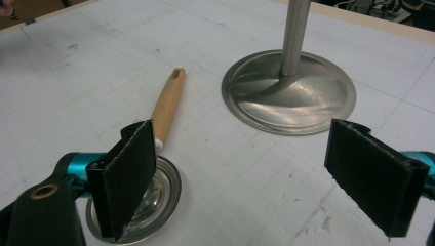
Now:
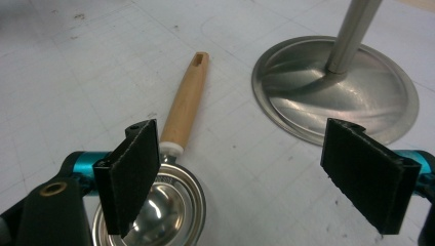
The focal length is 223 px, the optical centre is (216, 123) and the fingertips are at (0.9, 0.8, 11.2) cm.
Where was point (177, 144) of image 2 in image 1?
[158, 139]
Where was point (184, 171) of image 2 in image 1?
[165, 161]
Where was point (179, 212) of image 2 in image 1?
[159, 194]
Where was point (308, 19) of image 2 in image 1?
[268, 37]
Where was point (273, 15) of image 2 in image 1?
[240, 36]
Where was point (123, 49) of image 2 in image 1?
[111, 71]
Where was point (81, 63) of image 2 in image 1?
[75, 84]
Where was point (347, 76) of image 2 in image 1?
[297, 78]
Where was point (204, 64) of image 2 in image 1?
[181, 77]
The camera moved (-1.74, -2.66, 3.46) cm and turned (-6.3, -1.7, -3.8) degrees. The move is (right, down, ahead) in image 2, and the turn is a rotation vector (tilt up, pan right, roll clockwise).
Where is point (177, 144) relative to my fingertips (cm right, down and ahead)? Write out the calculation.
Match in image 1: (158, 139)
Lens distortion: small
Corrected for the turn = (158, 139) rotated by (6.3, 1.7, 3.8) degrees = (165, 111)
Parallax in y = 111 - 144 = -33 px
Pixels from centre = 111 - 123 = -12 px
Depth = (focal length * move down - pixels from centre * move ahead) / parallax = (223 * (-2.66) - (-12) * 3.46) / (-33) = (-593.18 - (-41.52)) / (-33) = -551.66 / (-33) = 16.7 cm
Right of the camera = (x - centre x) * depth / focal length = (177 - 216) * 16.7 / 223 = -2.9 cm
Down from the camera = (y - centre y) * depth / focal length = (144 - 123) * 16.7 / 223 = 1.6 cm
From the fingertips = (right, down, depth) - fingertips = (-2.9, 1.6, 16.7) - (0.9, 0.8, 11.2) = (-3.8, 0.8, 5.5) cm
Between the fingers? no
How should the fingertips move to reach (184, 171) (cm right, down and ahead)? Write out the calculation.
Match in image 1: (165, 161)
Lens distortion: small
Corrected for the turn = (165, 161) rotated by (6.3, 1.7, 3.8) degrees = (171, 133)
Parallax in y = 133 - 171 = -38 px
Pixels from centre = 133 - 123 = 10 px
Depth = (focal length * move down - pixels from centre * move ahead) / parallax = (223 * (-2.66) - 10 * 3.46) / (-38) = (-593.18 - 34.6) / (-38) = -627.78 / (-38) = 16.5 cm
Right of the camera = (x - centre x) * depth / focal length = (184 - 216) * 16.5 / 223 = -2.4 cm
Down from the camera = (y - centre y) * depth / focal length = (171 - 123) * 16.5 / 223 = 3.6 cm
From the fingertips = (right, down, depth) - fingertips = (-2.4, 3.6, 16.5) - (0.9, 0.8, 11.2) = (-3.3, 2.8, 5.3) cm
Between the fingers? no
